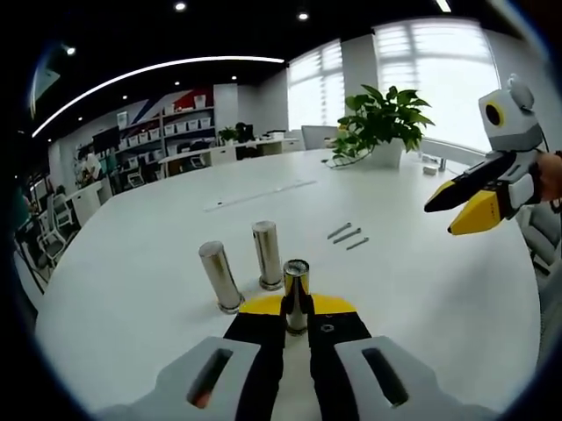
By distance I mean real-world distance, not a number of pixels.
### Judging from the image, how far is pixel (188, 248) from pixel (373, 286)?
Approx. 0.239 meters

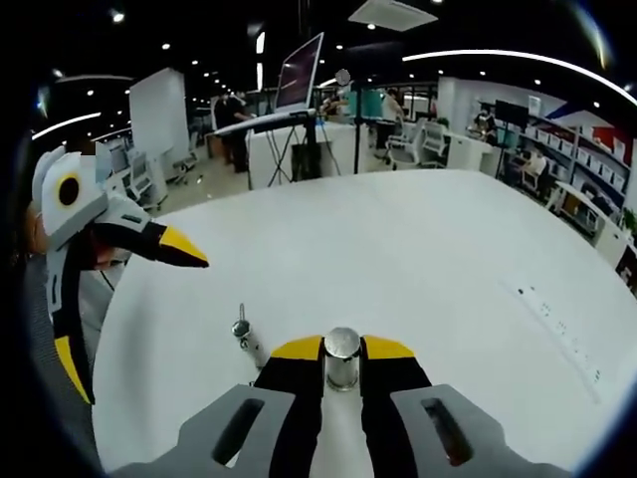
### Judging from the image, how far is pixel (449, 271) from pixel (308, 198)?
Approx. 0.301 meters

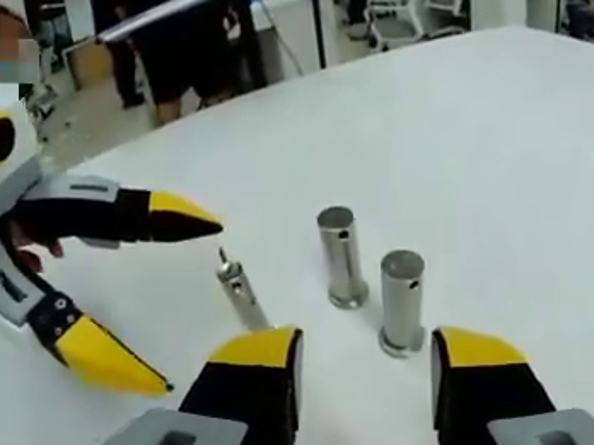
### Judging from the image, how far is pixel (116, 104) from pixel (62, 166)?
Approx. 1.227 meters

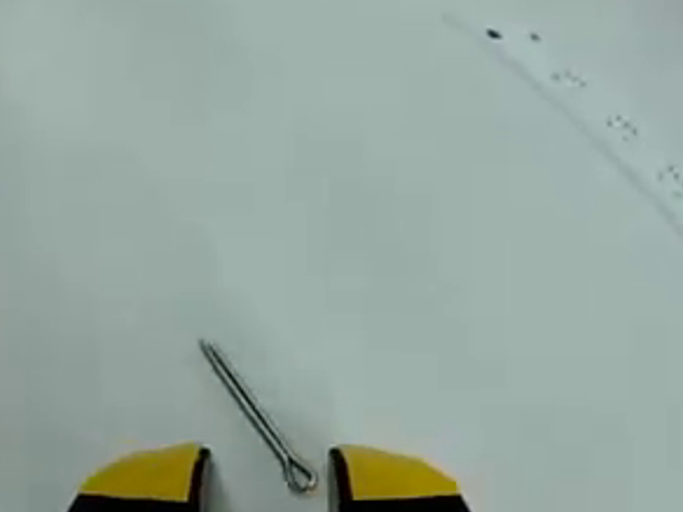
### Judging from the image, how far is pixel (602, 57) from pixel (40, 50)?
Approx. 0.358 meters

